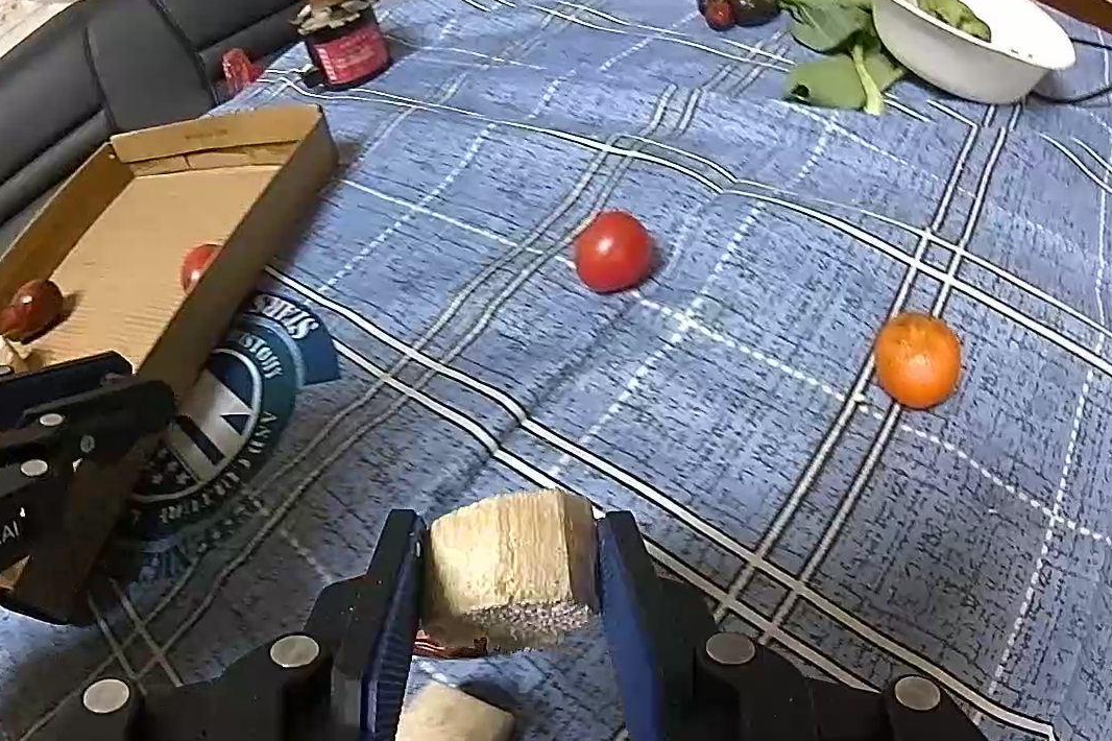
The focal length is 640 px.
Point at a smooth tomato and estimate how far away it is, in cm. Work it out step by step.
Location: (613, 245)
Endpoints: (576, 270), (648, 234)
Apparent size = sqrt((648 - 576)^2 + (270 - 234)^2) = 80 px
Physical size ≈ 3.1 cm
Depth = focal length * physical size / apparent size = 640 * 3.1 / 80 = 24.8 cm
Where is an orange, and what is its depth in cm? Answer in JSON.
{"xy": [915, 349], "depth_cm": 17.8}
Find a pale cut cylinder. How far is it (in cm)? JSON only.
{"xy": [451, 735], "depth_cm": 14.1}
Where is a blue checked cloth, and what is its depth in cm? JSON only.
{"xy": [886, 519], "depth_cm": 17.0}
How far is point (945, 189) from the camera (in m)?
0.246
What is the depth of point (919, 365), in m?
0.177
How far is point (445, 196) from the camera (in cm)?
31.8
